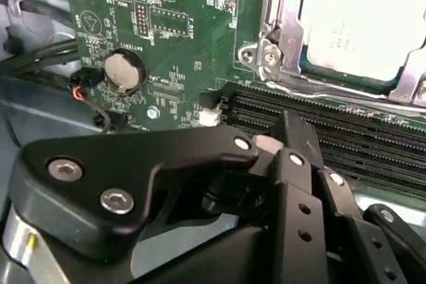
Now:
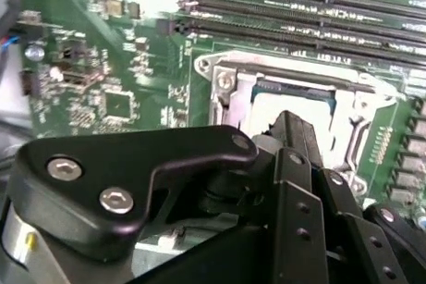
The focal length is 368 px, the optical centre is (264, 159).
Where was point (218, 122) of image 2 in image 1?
[275, 1]
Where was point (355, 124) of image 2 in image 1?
out of view
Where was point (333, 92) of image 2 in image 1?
out of view
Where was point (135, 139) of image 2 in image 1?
on the gripper
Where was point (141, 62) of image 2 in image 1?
out of view
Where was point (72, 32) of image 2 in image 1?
out of view
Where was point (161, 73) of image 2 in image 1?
out of view
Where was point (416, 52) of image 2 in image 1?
out of view
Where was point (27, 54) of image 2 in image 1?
out of view
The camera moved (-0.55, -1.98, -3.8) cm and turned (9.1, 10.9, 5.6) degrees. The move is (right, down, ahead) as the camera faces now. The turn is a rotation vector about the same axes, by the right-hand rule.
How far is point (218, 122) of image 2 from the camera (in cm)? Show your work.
In image 1: (275, 1)
Lens distortion: small
Without the rotation = (275, 1) rotated by (-9.1, -10.9, -5.6) degrees = (194, 68)
Shift in y = 68 - 122 = -54 px
Pixels from centre = 68 - 159 = -91 px
Depth = (focal length × move down - pixels from centre × move ahead) / shift = (368 × (-1.98) - (-91) × (-3.8)) / (-54) = (-728.64 - 345.8) / (-54) = -1074.44 / (-54) = 19.9 cm
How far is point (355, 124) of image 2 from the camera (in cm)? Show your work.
In image 1: out of view, so can't triangulate
Depth by eye ≈ 18.9 cm
